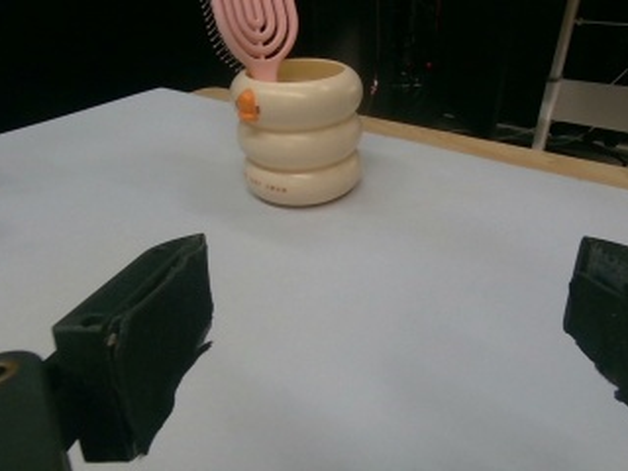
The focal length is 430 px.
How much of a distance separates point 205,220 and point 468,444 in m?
0.247

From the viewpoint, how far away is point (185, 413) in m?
0.204

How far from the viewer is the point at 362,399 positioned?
0.661 ft

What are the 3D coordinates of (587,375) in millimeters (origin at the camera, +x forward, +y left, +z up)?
(201, -136, -70)

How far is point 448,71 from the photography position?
2.042 meters

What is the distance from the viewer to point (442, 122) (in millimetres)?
2130

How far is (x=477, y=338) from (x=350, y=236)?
12.2 centimetres

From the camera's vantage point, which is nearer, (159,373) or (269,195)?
(159,373)

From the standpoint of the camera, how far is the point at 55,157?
0.467 m

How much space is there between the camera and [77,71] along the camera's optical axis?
87.1 centimetres

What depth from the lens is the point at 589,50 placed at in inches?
61.04

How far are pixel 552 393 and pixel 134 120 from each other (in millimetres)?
543

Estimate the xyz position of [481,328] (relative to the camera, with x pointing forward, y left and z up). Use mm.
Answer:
(232, -94, -52)

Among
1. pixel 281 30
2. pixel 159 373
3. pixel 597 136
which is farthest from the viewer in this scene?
pixel 597 136

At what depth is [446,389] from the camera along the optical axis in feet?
0.663

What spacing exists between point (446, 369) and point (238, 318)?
0.391ft

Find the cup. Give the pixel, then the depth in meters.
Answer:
(299, 132), 0.314 meters
